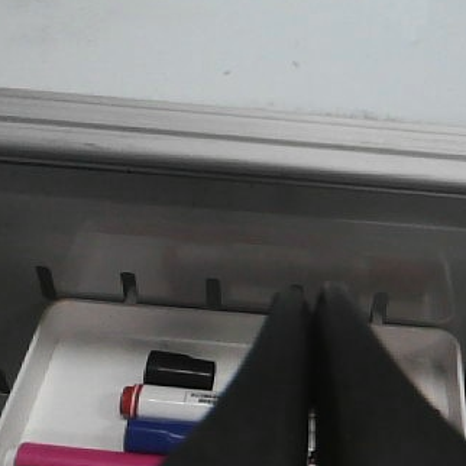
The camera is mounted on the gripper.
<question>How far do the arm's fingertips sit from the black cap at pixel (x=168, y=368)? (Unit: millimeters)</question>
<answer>Distance is 239 millimeters.</answer>
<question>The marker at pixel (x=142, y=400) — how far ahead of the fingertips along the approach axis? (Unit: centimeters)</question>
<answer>About 16.5 centimeters along the axis.</answer>
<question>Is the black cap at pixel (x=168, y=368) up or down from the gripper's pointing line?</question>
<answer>The gripper should go down.</answer>
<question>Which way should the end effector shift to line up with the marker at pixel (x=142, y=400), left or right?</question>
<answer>Left, that's it.</answer>
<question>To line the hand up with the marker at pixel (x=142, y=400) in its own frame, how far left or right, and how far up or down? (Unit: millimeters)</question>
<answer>Move 76 millimeters to the left and 148 millimeters down.</answer>
